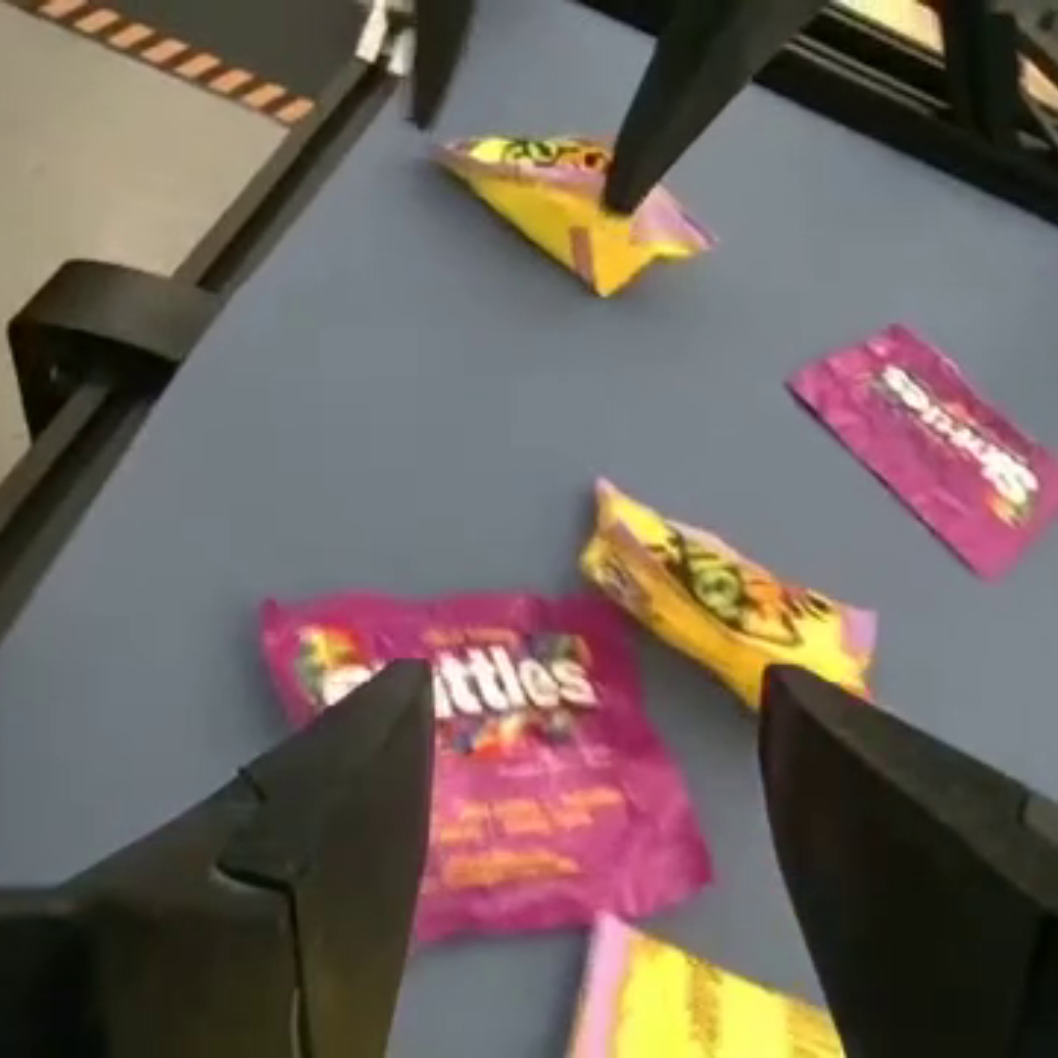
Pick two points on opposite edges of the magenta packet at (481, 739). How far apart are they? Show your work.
Actual span ≈ 6.9 cm
Edges: (429, 599), (551, 927)
Span in the image = √((551 − 429)² + (927 − 599)²) = 350 px
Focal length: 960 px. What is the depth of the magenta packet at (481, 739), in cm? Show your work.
Depth = focal length × actual span / span in the image = 960 × 6.9 / 350 = 18.9 cm
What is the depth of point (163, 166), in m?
1.459
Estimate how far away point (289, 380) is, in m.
0.231
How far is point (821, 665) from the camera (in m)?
0.191
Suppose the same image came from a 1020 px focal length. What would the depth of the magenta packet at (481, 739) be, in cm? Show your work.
Depth = focal length × actual span / span in the image = 1020 × 6.9 / 350 = 20.1 cm
